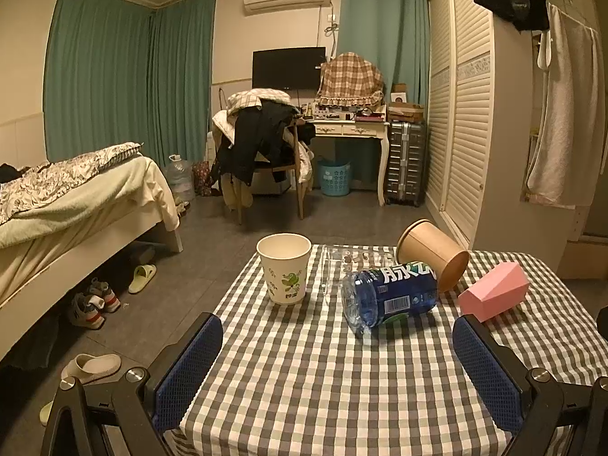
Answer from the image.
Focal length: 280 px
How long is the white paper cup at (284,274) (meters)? 0.100 meters.
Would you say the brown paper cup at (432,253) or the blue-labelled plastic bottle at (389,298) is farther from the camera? The brown paper cup.
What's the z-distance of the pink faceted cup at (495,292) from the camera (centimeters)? 31.0 centimeters.
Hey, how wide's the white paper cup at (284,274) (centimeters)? 5.8 centimeters.
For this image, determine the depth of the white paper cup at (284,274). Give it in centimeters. 34.3 centimeters.
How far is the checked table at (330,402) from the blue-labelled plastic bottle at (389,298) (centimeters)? 13.2 centimeters.
